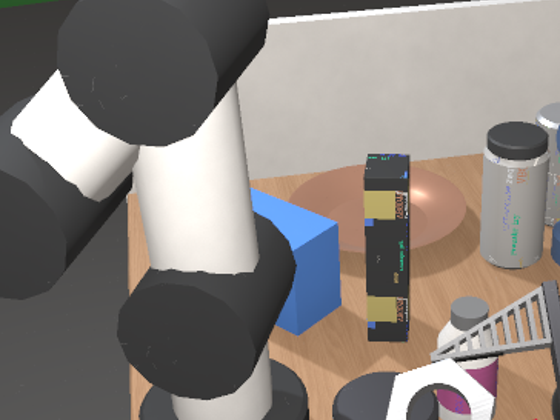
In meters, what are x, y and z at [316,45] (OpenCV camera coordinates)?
(0.045, -0.205, 1.282)

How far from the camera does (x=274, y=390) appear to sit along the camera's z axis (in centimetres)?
83.2

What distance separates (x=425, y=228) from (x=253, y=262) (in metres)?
0.39

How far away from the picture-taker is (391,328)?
3.028ft

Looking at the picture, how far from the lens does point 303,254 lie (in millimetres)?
918

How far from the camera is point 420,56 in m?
1.31

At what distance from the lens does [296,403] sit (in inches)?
32.08

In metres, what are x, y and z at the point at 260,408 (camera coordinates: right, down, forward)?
(-0.015, 0.153, 0.796)

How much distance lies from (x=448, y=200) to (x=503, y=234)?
0.13 metres

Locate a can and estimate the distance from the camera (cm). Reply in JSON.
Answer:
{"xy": [368, 417], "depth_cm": 79.4}

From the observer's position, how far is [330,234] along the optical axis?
3.078ft

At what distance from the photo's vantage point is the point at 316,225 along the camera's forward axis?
94.0 centimetres

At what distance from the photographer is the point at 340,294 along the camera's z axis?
0.98 metres

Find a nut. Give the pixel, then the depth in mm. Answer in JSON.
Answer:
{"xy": [428, 382], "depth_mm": 383}
